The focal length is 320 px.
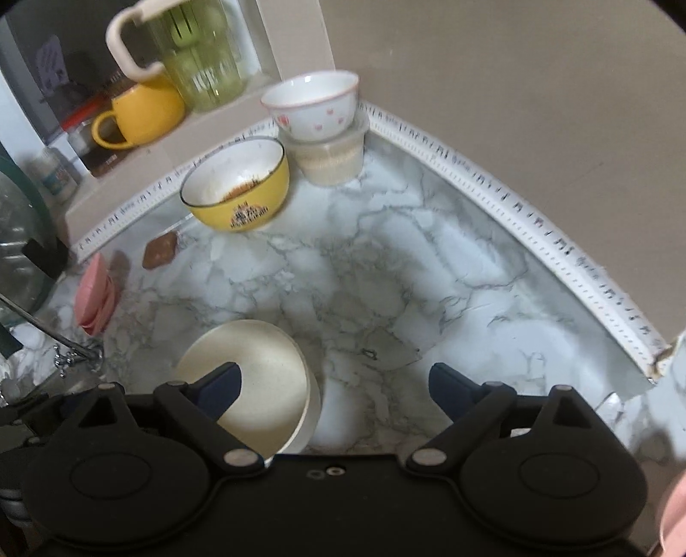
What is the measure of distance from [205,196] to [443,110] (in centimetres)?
29.1

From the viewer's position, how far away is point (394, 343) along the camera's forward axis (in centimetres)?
26.0

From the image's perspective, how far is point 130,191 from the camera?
1.145ft

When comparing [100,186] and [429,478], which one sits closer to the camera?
[429,478]

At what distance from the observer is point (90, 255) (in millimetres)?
357

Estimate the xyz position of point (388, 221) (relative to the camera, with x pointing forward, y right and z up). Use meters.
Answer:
(0.336, 0.056, 0.075)

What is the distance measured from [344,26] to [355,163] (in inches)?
7.06

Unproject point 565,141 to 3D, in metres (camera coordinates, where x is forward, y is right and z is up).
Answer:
(0.154, 0.151, 0.099)

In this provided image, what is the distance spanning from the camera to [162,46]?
25.9 cm

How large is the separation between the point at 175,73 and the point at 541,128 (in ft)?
1.313

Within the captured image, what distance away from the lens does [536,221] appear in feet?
0.725

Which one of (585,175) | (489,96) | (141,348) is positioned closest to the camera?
(585,175)

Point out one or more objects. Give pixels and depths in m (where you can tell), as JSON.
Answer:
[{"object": "yellow mug", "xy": [142, 114], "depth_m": 0.294}, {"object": "yellow bowl", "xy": [238, 188]}, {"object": "white flowered bowl", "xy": [312, 105], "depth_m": 0.276}, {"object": "brown sponge", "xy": [160, 251], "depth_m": 0.373}, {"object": "cream bowl", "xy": [253, 377], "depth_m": 0.266}, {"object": "clear plastic container", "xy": [332, 158]}]

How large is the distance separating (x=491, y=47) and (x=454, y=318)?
221mm

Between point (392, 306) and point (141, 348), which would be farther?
point (141, 348)

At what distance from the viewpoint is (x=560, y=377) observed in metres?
0.210

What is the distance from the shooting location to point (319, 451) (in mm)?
223

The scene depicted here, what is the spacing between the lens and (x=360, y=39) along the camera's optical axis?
0.903ft
